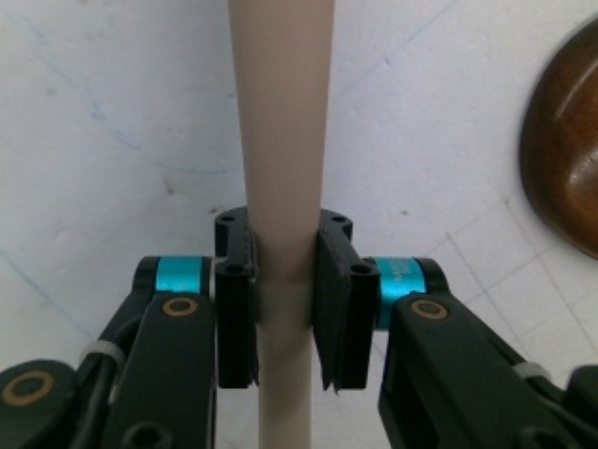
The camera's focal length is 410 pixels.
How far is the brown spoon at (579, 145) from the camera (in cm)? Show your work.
Physical size ≈ 6.1 cm
Opposite edges: (579, 33), (579, 248)
Size in pixels = 248 − 33 = 215 px
Distance from the camera = focal length × physical size ÷ size in pixels = 410 × 6.1 ÷ 215 = 11.6 cm
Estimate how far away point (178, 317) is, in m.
0.067
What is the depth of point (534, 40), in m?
0.111
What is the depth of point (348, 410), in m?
0.148
